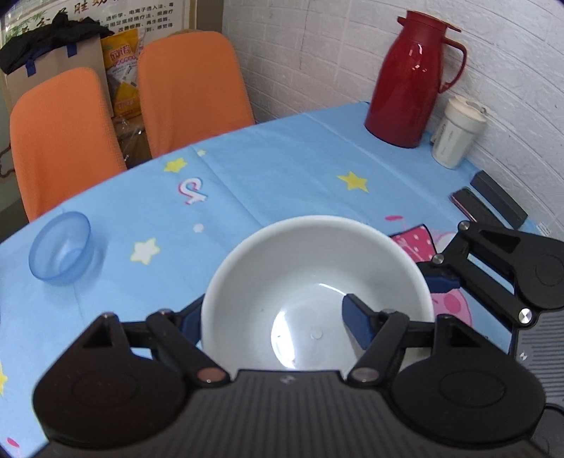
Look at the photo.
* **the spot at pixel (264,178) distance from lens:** 14.7 inches.
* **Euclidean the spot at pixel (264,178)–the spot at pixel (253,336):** 10.9 inches.
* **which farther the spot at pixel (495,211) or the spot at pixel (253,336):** The spot at pixel (495,211).
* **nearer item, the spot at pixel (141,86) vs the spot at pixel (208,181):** The spot at pixel (208,181).
